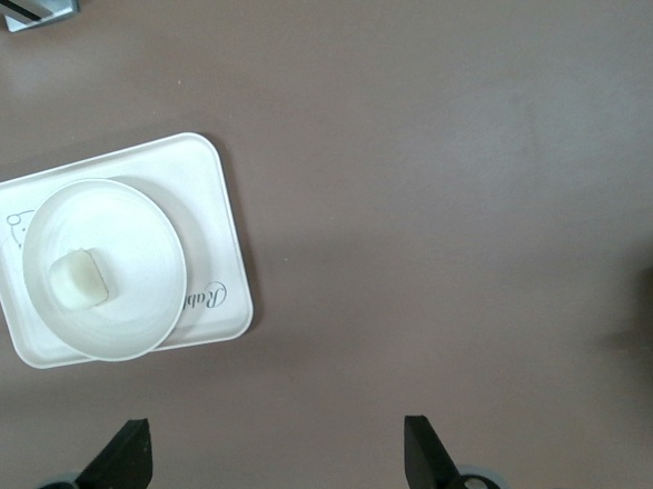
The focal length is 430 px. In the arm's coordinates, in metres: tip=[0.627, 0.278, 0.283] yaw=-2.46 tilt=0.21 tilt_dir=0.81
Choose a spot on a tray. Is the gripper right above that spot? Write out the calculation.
Tray: at (220, 222)
Spot straight below the gripper: (350, 287)
Error right in the picture: about -0.134 m
Error up in the picture: about 0.067 m
Picture right, in the arm's axes = (cos(yaw), sin(yaw)) = (cos(-2.46), sin(-2.46)) = (-0.777, -0.630)
Picture up, in the arm's axes = (-sin(yaw), cos(yaw)) = (0.630, -0.777)
Move = error right * picture right + error up * picture up = -0.134 * (-0.777, -0.630) + 0.067 * (0.630, -0.777) = (0.146, 0.032) m
Target = tip + move = (0.627, 0.278) + (0.146, 0.032) = (0.773, 0.310) m
Length of the move = sqrt(0.146^2 + 0.032^2) = 0.149 m
Lined up (within 0.02 m)? 0.149 >= 0.02, so no
